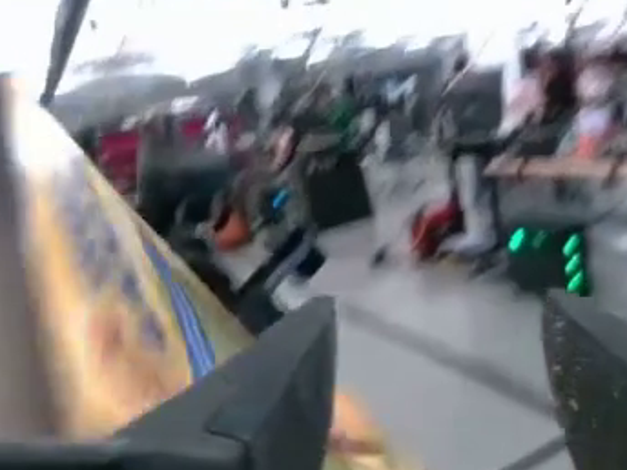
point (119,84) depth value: 16.7 feet.
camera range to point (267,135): 16.6 feet.
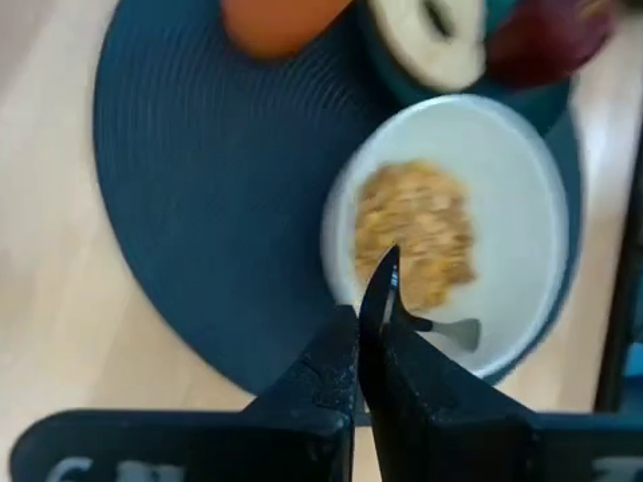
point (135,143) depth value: 0.8 feet.
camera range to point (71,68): 0.8 feet.
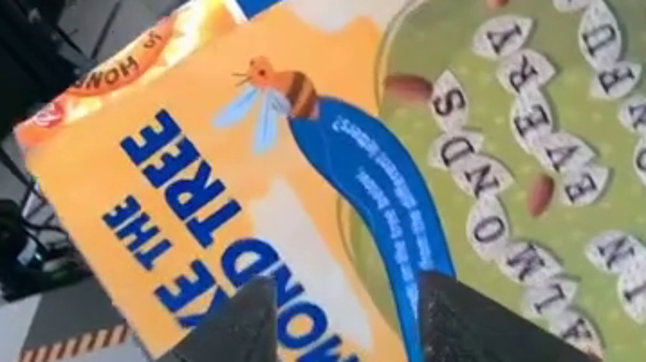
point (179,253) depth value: 0.6 feet.
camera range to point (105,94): 0.6 feet.
